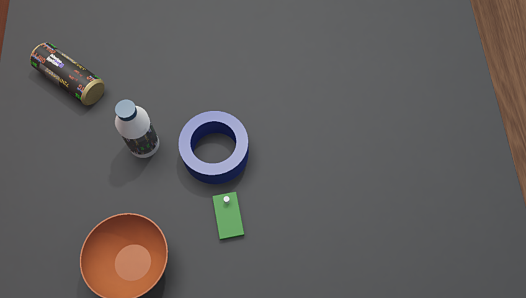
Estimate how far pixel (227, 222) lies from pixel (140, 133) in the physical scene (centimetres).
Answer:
19.7
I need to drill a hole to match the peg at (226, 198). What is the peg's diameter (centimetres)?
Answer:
0.9
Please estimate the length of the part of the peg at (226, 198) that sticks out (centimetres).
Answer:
1.4
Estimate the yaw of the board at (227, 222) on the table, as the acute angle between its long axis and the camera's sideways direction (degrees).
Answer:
79
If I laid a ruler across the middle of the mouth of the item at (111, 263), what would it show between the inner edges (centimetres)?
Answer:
12.5
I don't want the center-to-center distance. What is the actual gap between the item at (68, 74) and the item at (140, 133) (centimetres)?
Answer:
9.5
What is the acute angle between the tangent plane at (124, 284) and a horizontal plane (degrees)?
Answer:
44
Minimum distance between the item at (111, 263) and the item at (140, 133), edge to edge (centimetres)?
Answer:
11.4
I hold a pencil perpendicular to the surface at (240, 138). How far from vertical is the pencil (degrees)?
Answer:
0
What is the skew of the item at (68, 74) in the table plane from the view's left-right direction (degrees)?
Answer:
36
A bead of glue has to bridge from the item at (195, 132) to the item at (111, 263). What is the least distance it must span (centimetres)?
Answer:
10.4
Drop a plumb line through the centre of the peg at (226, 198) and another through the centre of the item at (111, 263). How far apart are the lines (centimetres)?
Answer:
17.6
